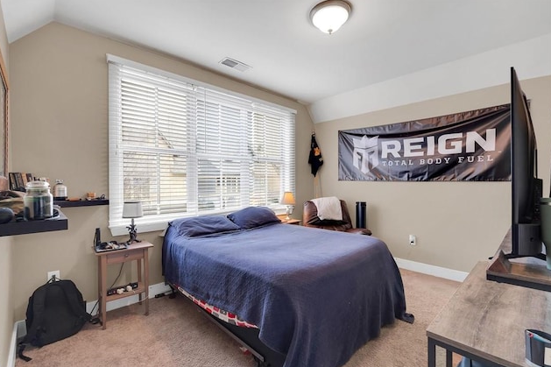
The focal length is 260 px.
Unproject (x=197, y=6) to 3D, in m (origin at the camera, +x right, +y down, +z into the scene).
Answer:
(-0.66, -1.49, 2.16)

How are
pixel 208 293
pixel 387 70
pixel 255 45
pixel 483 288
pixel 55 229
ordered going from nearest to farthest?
pixel 55 229, pixel 483 288, pixel 208 293, pixel 255 45, pixel 387 70

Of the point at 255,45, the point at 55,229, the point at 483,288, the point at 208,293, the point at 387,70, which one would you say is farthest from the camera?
the point at 387,70

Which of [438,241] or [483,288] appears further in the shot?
[438,241]

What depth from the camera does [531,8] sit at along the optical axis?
2.18m

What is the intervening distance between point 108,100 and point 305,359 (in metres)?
2.88

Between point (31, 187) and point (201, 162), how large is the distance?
2475 mm

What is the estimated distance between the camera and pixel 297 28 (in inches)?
97.1

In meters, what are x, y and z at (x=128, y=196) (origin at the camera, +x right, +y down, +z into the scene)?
(-1.59, 0.14, 2.77)

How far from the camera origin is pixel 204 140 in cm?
340

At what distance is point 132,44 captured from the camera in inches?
108

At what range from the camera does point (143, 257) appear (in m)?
2.52

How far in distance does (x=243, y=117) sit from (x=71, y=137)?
210 cm

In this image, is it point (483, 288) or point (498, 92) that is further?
point (498, 92)

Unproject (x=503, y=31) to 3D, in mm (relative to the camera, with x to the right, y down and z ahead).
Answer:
(2210, -1472, 2506)

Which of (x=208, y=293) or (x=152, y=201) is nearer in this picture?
(x=208, y=293)

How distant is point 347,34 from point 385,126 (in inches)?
70.4

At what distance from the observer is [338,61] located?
3.15m

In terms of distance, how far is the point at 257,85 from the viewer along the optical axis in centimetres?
390

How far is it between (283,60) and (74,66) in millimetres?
2158

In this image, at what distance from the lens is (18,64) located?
2.15m

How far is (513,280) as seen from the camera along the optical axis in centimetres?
67

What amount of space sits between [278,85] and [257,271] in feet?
9.84
